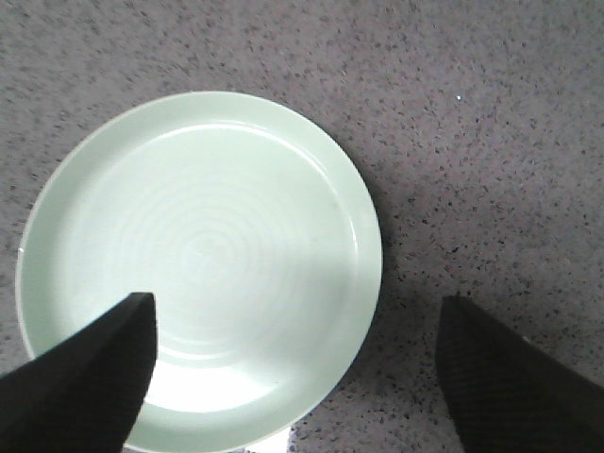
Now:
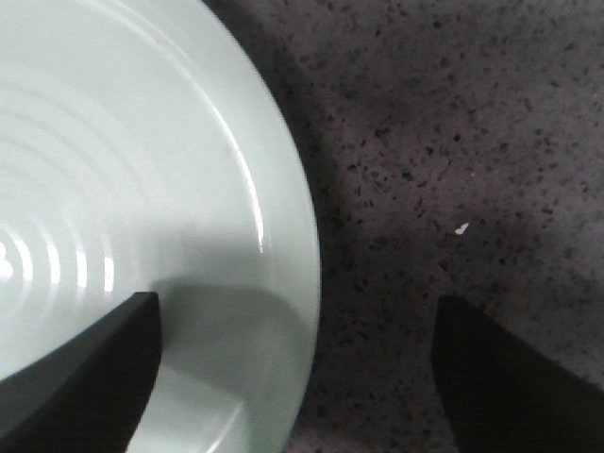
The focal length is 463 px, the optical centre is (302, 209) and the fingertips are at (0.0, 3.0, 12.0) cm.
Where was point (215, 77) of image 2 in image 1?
[335, 175]
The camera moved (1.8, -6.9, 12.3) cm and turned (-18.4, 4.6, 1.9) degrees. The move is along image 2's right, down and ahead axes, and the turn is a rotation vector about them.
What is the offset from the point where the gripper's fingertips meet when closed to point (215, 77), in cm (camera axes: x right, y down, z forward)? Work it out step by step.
Match in image 1: (335, 175)
Lens distortion: small
Without the rotation = (335, 175) rotated by (18.4, -4.6, -1.9) degrees = (295, 16)
Shift in x = 295 − 215 = 80 px
Pixels from centre = 295 − 302 = -7 px
Depth = (focal length × move right − pixels from centre × move ahead) / shift = (463 × 1.8 − (-7) × 12.3) / 80 = (833.4 − (-86.1)) / 80 = 919.5 / 80 = 11.5 cm
Right of the camera = (x − centre x) × depth / focal length = (215 − 302) × 11.5 / 463 = -2.2 cm
Down from the camera = (y − centre y) × depth / focal length = (77 − 209) × 11.5 / 463 = -3.3 cm
From the fingertips = (right, down, depth) − fingertips = (-2.2, -3.3, 11.5) − (0.0, 3.0, 12.0) = (-2.2, -6.3, -0.5) cm
Between the fingers? no
